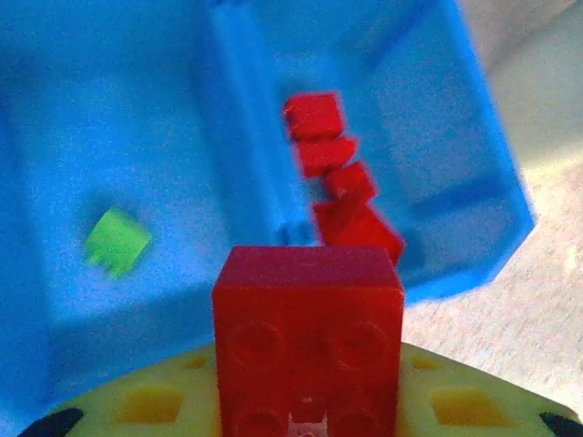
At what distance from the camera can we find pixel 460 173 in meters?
0.289

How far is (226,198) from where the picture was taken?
0.306 metres

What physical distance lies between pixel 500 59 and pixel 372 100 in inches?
5.51

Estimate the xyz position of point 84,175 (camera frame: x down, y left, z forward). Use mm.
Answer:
(-29, 143, 291)

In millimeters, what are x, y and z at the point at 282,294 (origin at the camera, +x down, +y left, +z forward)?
(12, 1, 65)

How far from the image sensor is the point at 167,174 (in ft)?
1.005

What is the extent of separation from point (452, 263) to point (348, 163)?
0.370 feet

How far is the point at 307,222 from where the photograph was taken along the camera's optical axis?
212 millimetres

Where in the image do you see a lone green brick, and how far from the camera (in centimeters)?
[116, 242], 26.5 centimeters

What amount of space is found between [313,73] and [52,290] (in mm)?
255

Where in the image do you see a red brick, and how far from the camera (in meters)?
(307, 348), 0.068 meters

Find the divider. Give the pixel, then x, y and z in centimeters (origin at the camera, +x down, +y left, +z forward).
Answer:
(243,159), at (-3.3, 2.7, 23.5)

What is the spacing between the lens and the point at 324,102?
0.318 m

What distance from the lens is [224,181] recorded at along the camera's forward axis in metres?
0.298

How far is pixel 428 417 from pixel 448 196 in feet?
0.873

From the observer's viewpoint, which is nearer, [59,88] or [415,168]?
[59,88]

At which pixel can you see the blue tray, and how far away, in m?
[474, 223], 0.287 m

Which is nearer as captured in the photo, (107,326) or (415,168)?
(107,326)

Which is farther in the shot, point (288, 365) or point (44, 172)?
point (44, 172)

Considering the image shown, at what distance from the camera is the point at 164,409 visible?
0.221 feet

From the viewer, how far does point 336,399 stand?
0.230 feet
